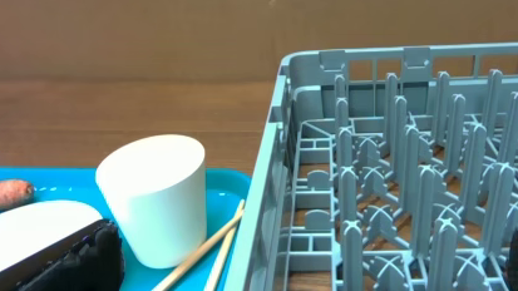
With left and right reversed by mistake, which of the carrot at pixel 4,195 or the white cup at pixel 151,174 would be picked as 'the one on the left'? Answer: The white cup
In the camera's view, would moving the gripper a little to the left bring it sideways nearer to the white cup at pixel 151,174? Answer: Yes
